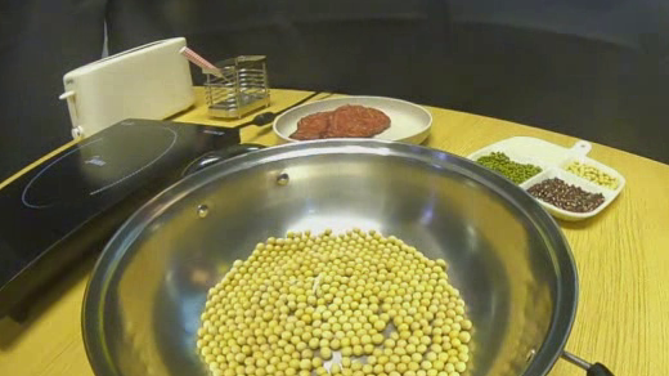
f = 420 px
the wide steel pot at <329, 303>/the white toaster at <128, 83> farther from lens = the white toaster
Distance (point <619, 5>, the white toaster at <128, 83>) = 74.7 cm
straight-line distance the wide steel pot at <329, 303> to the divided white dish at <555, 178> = 31.5 cm
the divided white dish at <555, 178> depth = 41.4 cm
